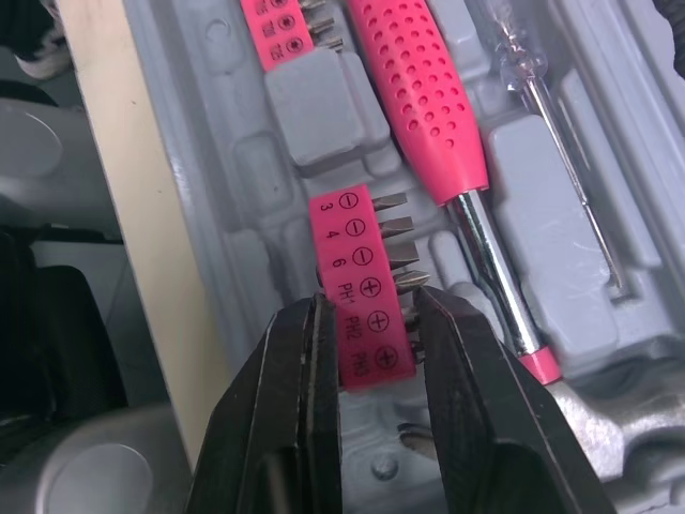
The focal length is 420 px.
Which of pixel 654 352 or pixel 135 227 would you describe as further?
pixel 135 227

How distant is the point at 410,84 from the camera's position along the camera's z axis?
0.375 feet

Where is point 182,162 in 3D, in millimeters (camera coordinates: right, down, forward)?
(-45, -27, 117)

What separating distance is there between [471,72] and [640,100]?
0.145 feet

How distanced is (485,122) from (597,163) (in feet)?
0.104

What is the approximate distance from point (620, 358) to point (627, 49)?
8.2 centimetres

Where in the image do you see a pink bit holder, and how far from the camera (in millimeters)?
(348, 230), 102 millimeters

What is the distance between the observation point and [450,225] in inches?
4.71

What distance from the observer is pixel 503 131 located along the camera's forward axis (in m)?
0.115

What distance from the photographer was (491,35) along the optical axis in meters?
0.123

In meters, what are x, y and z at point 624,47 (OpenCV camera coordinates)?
(0.074, -0.056, 0.111)

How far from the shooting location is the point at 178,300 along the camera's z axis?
13.3 centimetres

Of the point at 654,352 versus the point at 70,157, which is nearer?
the point at 654,352

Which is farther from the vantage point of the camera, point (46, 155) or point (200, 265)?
point (46, 155)

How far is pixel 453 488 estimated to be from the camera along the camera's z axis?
7.2cm

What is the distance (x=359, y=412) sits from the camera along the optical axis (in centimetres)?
11.5

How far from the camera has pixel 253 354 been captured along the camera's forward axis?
0.235 ft

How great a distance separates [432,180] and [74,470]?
217mm
